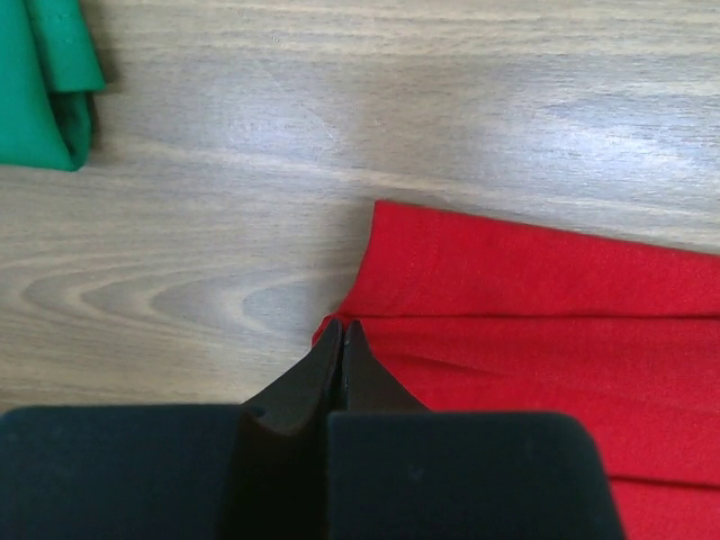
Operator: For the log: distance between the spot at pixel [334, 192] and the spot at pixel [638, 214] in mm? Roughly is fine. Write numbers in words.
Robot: One hundred seven millimetres.
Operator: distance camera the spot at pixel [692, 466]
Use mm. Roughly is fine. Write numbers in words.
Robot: One hundred eighty millimetres.
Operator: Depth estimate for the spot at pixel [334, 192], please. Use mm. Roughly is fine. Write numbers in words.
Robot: One hundred fifty-five millimetres.
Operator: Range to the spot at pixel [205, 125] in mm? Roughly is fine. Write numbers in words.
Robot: One hundred forty-nine millimetres.
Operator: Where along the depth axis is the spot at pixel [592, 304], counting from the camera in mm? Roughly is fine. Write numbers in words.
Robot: One hundred sixty millimetres.
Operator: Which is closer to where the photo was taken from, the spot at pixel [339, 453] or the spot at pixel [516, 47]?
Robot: The spot at pixel [339, 453].
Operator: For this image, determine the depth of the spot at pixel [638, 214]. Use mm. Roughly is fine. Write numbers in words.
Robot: One hundred fifty-four millimetres.
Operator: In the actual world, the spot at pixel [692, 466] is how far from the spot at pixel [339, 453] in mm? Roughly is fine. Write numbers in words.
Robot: Two hundred twelve millimetres.
